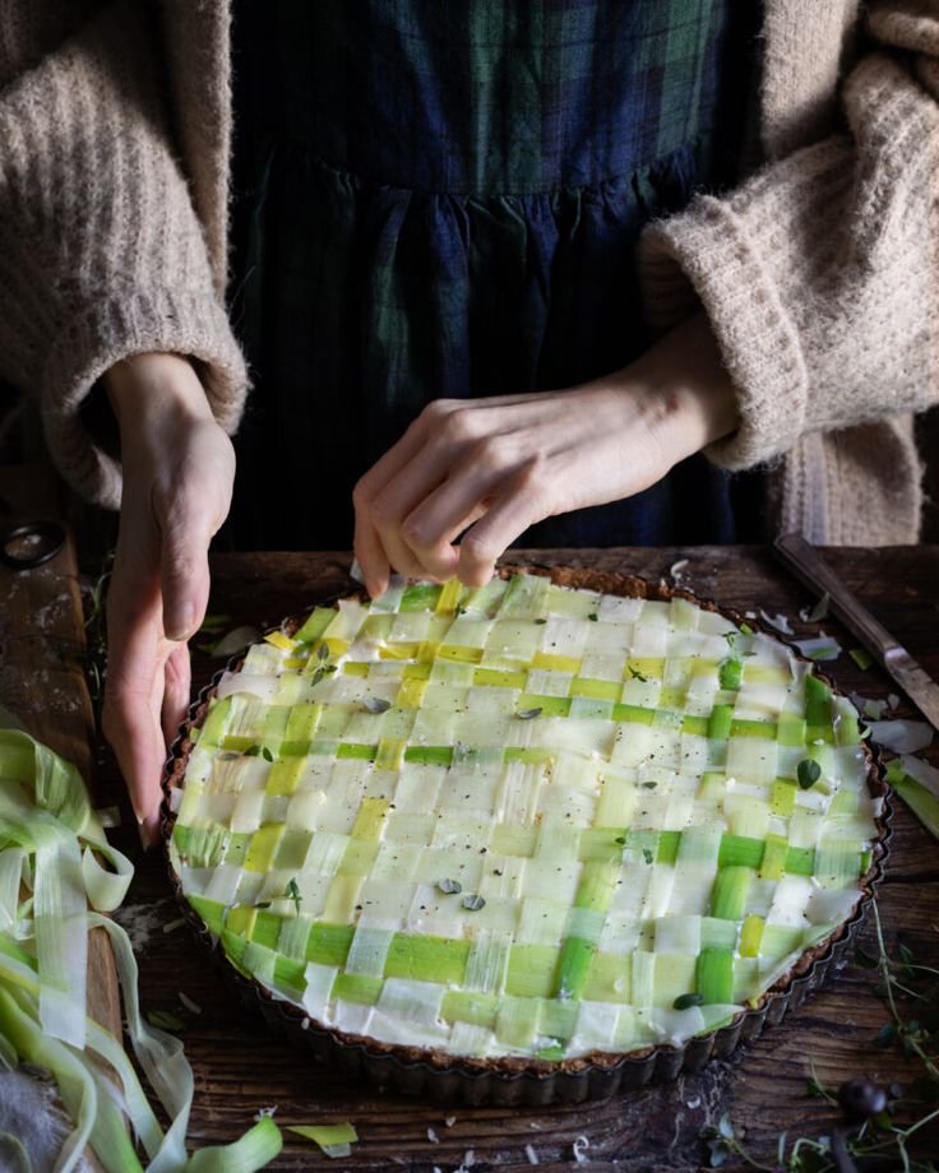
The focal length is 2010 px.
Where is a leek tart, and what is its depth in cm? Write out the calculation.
Position in the image: (522, 824)
Endpoints: (165, 824), (879, 819)
Size in pixels = √((879 - 165)² + (824 - 819)²) = 714 px
Physical size ≈ 28.0 cm
Distance = focal length · physical size / size in pixels = 2010 · 28.0 / 714 = 78.8 cm
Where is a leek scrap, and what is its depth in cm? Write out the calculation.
Position in the image: (328, 1137)
Endpoints: (285, 1126), (354, 1143)
Size in pixels = √((354 - 285)² + (1143 - 1126)²) = 71 px
Physical size ≈ 2.5 cm
Distance = focal length · physical size / size in pixels = 2010 · 2.5 / 71 = 70.8 cm
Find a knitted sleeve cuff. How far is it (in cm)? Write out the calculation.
Position in the image: (735, 319)
Endpoints: (684, 212), (786, 449)
Size in pixels = √((786 - 684)² + (449 - 212)²) = 258 px
Physical size ≈ 11.0 cm
Distance = focal length · physical size / size in pixels = 2010 · 11.0 / 258 = 85.7 cm
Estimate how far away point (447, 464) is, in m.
0.826
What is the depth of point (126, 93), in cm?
90.7
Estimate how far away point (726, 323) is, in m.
0.847
